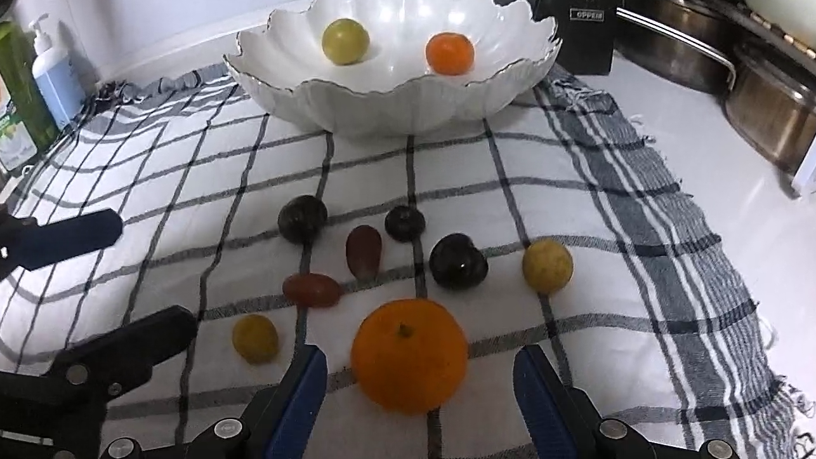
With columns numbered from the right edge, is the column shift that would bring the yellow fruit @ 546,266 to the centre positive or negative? positive
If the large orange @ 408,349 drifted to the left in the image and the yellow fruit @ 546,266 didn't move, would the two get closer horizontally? no
